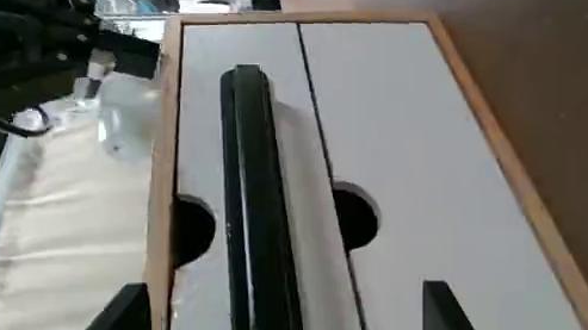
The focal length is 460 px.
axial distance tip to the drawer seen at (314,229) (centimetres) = 7.3
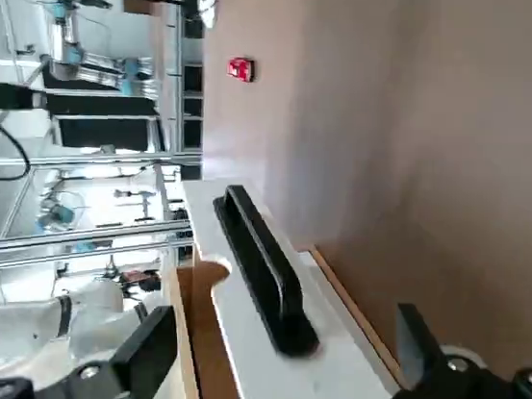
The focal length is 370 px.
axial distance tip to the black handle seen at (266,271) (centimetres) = 11.7
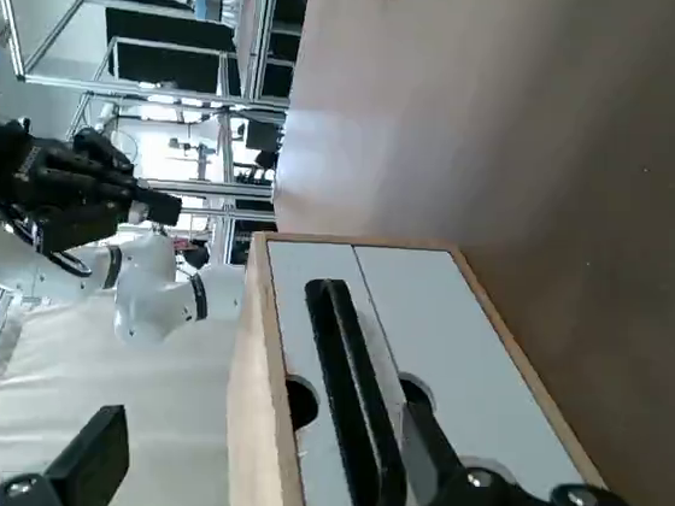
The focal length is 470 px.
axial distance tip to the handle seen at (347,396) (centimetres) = 13.2
